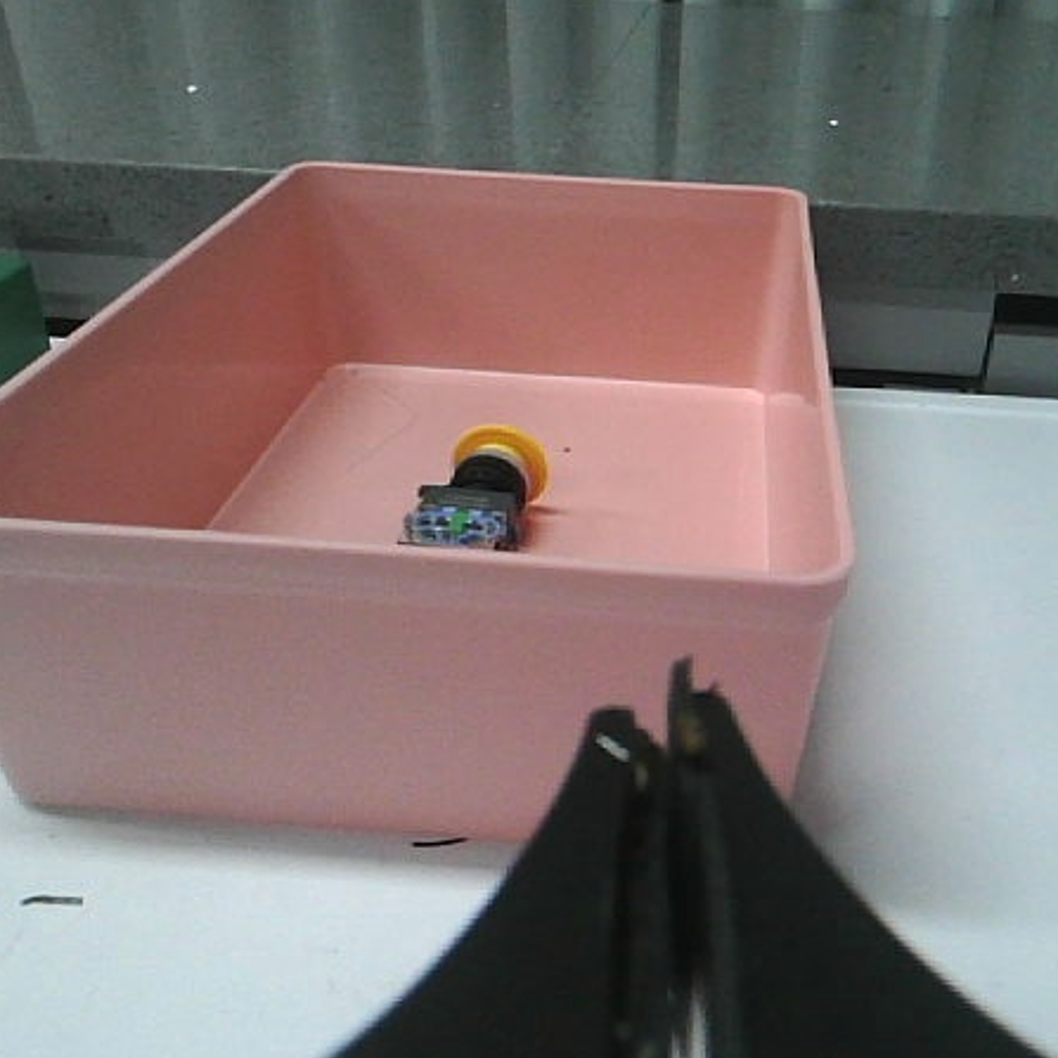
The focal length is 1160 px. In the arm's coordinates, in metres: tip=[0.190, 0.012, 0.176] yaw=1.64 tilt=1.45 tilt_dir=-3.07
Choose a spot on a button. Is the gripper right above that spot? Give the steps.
Button: pixel (479, 488)
Spot straight below the gripper: below the picture
Gap right in the picture ≈ -0.065 m
Gap up in the picture ≈ 0.292 m
Picture right, in the arm's axes = (cos(yaw), sin(yaw)) = (cos(1.64), sin(1.64)) = (-0.069, 0.998)
Picture up, in the arm's axes = (-sin(yaw), cos(yaw)) = (-0.998, -0.069)
Move = gap right × picture right + gap up × picture up = -0.065 × (-0.069, 0.998) + 0.292 × (-0.998, -0.069) = (-0.287, -0.085) m
New position = tip + move = (0.190, 0.012) + (-0.287, -0.085) = (-0.097, -0.073) m
Length of the move = √((-0.287)² + (-0.085)²) = 0.299 m
Lined up (within 0.02 m)? 0.299 ≥ 0.02, so no
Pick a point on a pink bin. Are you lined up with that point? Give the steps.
Pink bin: pixel (363, 618)
Spot straight below the gripper: below the picture
Gap right in the picture ≈ -0.070 m
Gap up in the picture ≈ 0.142 m
Picture right, in the arm's axes = (cos(yaw), sin(yaw)) = (cos(1.64), sin(1.64)) = (-0.069, 0.998)
Picture up, in the arm's axes = (-sin(yaw), cos(yaw)) = (-0.998, -0.069)
Move = gap right × picture right + gap up × picture up = -0.070 × (-0.069, 0.998) + 0.142 × (-0.998, -0.069) = (-0.137, -0.080) m
New position = tip + move = (0.190, 0.012) + (-0.137, -0.080) = (0.053, -0.068) m
Length of the move = √((-0.137)² + (-0.080)²) = 0.159 m
Lined up (within 0.02 m)? 0.159 ≥ 0.02, so no
